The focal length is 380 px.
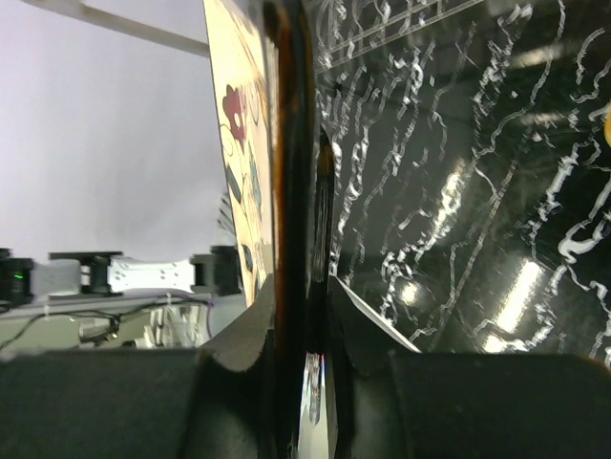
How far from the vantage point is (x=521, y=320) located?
0.34 metres

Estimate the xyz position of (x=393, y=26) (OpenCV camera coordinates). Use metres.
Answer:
(0.108, -0.264, 0.473)

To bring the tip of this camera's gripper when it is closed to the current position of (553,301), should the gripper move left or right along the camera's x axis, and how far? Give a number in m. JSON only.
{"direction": "right", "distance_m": 0.211}

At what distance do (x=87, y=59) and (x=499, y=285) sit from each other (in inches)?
30.71

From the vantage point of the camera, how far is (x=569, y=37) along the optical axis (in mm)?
310

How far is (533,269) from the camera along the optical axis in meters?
0.33

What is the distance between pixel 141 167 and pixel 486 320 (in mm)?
750

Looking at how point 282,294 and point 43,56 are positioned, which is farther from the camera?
point 43,56

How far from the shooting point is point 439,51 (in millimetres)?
417

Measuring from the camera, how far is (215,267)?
630mm

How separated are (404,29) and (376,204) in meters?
0.22

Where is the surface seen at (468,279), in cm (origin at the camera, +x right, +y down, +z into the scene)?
(16.4, 4.8, 38.5)

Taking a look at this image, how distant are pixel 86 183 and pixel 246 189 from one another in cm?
69.6

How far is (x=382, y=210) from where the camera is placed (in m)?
0.49

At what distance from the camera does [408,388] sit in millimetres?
32

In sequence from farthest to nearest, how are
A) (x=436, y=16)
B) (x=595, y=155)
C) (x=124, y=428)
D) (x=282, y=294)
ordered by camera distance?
(x=436, y=16) → (x=595, y=155) → (x=282, y=294) → (x=124, y=428)

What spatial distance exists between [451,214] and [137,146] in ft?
2.23

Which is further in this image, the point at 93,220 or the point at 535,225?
the point at 93,220

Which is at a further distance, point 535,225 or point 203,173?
point 203,173

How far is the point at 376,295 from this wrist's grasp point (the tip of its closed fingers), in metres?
0.36

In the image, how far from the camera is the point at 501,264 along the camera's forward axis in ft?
1.17

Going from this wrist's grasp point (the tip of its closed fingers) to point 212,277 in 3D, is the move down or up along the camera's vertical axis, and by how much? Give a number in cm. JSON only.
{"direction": "down", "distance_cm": 5.5}

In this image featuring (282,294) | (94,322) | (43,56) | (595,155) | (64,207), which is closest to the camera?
(282,294)

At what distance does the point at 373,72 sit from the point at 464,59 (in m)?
0.14

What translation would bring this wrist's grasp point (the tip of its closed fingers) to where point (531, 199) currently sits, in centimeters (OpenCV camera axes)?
(20.2, -5.0, 18.5)

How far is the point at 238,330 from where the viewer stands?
0.09 metres

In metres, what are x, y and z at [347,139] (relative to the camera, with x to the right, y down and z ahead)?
(0.056, -0.139, 0.550)
